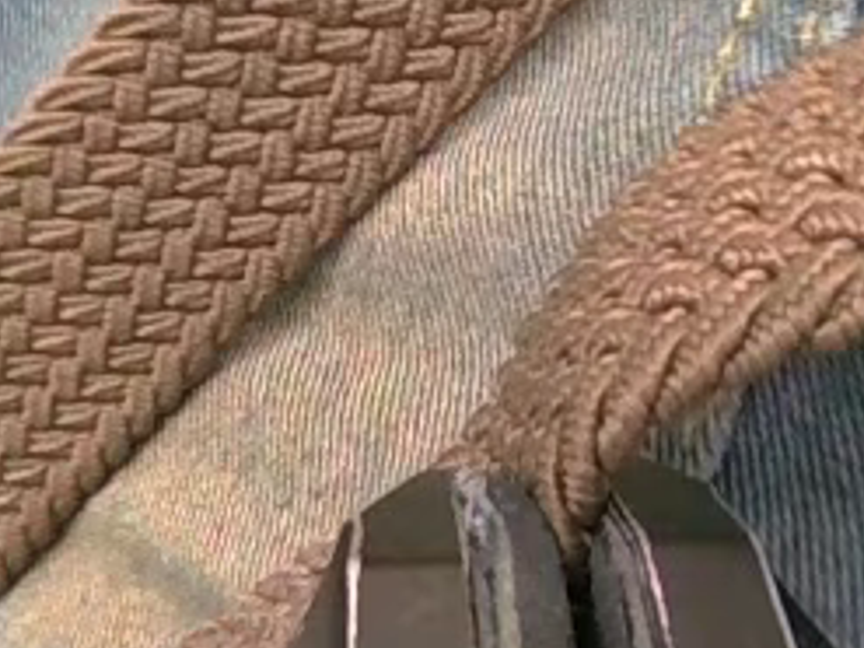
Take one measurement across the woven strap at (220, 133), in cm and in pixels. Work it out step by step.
Physical span ≈ 3.0 cm
Opposite edges: (108, 19), (329, 244)
Span in the image = sqrt((329 - 108)^2 + (244 - 19)^2) = 315 px
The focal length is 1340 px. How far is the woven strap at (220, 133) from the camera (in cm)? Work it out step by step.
Depth = focal length * physical span / span in the image = 1340 * 3.0 / 315 = 12.8 cm
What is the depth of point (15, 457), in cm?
14.3
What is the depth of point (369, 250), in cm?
13.0
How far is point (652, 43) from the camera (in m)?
0.116
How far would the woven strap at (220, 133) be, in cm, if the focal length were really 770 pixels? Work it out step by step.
Depth = focal length * physical span / span in the image = 770 * 3.0 / 315 = 7.3 cm
